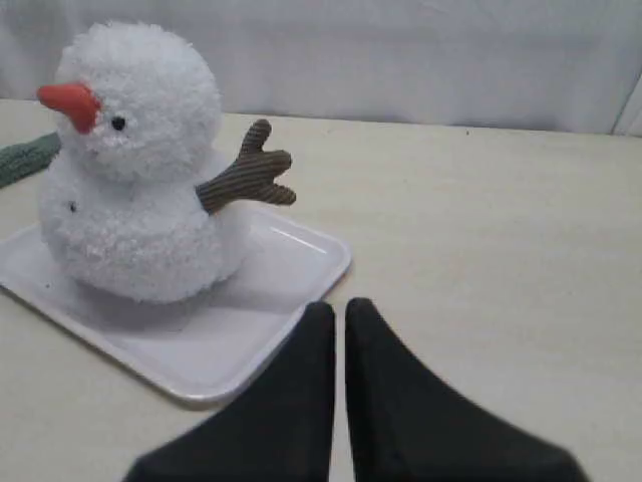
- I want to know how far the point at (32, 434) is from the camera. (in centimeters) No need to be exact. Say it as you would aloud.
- Twenty-nine centimetres.
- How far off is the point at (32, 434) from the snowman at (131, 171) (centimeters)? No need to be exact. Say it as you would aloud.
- Sixteen centimetres.
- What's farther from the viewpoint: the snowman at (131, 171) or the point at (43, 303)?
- The point at (43, 303).
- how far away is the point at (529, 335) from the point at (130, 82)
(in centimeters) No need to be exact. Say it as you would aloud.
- Thirty-three centimetres.
